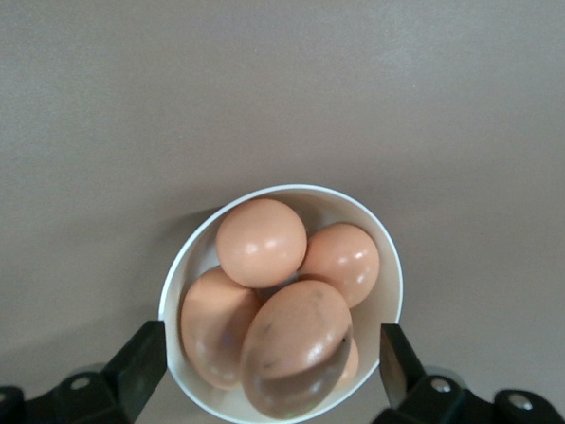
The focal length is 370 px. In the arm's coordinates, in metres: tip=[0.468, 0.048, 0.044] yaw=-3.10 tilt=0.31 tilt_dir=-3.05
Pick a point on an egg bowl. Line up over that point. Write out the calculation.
Egg bowl: pixel (321, 206)
Where the gripper would land: (275, 331)
Error right in the image ≈ 0.033 m
Error up in the image ≈ 0.052 m
Image right, in the arm's axes = (cos(yaw), sin(yaw)) = (cos(-3.10), sin(-3.10)) = (-0.999, -0.042)
Image up, in the arm's axes = (-sin(yaw), cos(yaw)) = (0.042, -0.999)
Move = error right × image right + error up × image up = 0.033 × (-0.999, -0.042) + 0.052 × (0.042, -0.999) = (-0.031, -0.053) m
New position = tip + move = (0.468, 0.048) + (-0.031, -0.053) = (0.437, -0.005) m
Distance to move = √((-0.031)² + (-0.053)²) = 0.061 m
Lined up before the move (within 0.02 m)? 0.061 ≥ 0.02, so no
